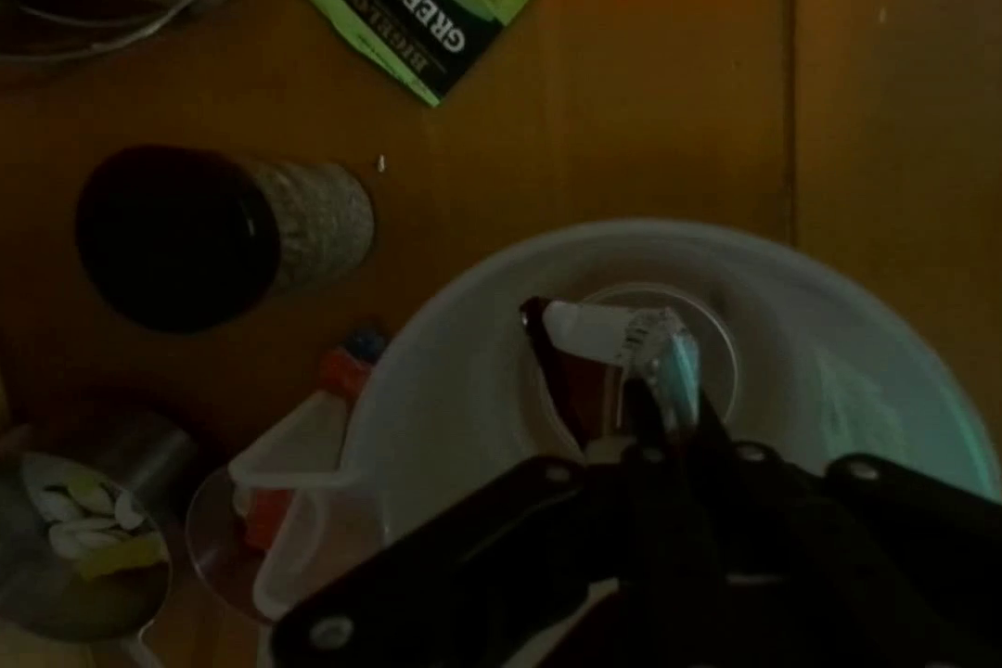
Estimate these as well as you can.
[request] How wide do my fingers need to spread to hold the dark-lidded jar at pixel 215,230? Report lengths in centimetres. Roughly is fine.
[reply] 4
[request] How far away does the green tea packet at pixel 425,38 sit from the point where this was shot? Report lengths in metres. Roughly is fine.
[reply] 0.23
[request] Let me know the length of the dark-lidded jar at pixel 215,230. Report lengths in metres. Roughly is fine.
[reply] 0.08
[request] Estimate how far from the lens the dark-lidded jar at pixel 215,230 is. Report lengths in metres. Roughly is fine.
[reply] 0.16
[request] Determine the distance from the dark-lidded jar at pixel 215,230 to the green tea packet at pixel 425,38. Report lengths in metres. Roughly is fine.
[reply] 0.11
